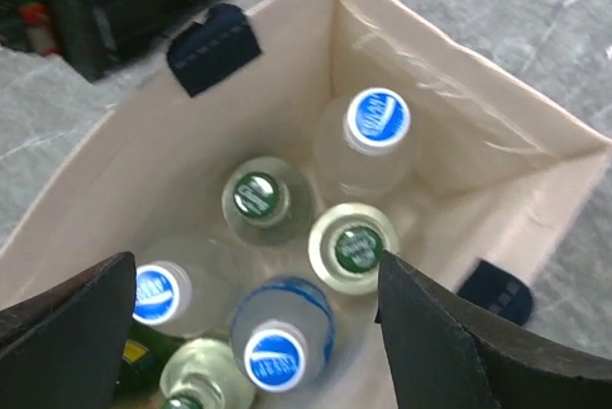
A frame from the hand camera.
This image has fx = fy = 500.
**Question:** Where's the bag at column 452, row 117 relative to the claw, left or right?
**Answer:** right

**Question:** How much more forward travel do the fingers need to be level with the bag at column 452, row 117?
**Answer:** 9.5 centimeters

